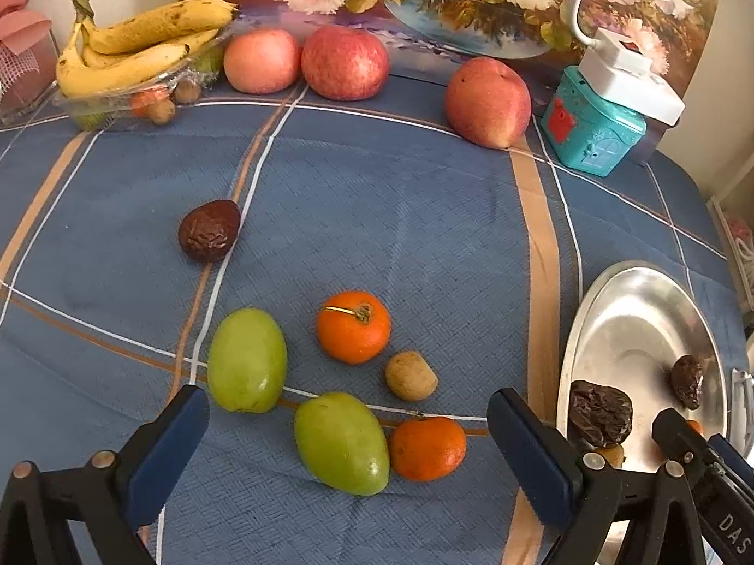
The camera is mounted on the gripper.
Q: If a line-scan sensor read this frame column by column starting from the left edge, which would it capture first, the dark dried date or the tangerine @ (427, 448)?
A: The dark dried date.
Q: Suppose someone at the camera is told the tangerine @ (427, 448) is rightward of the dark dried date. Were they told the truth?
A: Yes.
